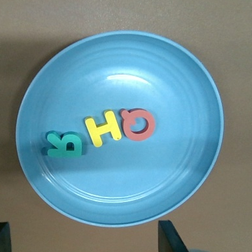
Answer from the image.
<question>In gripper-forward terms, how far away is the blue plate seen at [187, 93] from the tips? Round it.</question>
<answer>9 centimeters ahead.</answer>
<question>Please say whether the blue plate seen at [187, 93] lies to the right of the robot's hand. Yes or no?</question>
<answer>Yes</answer>
